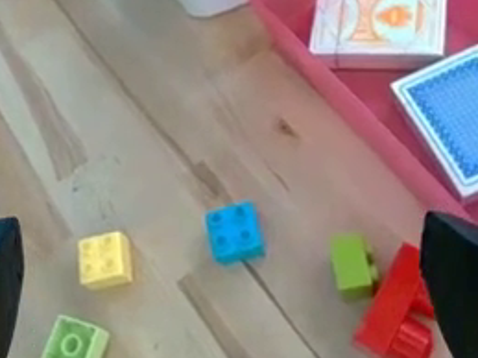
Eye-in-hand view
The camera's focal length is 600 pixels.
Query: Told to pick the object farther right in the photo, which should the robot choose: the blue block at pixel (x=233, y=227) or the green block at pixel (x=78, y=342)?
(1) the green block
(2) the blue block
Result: (2) the blue block
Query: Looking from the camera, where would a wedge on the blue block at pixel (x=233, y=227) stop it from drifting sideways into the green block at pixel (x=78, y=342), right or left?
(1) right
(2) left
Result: (2) left
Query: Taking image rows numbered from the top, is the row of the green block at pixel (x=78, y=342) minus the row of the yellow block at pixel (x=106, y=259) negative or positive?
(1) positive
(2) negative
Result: (1) positive
